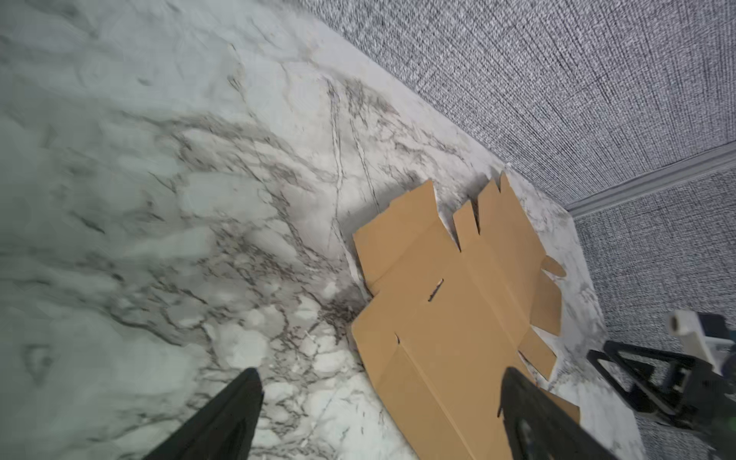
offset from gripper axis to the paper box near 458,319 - 91 millimetres right, 119 millimetres down
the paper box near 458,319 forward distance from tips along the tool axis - 153 millimetres
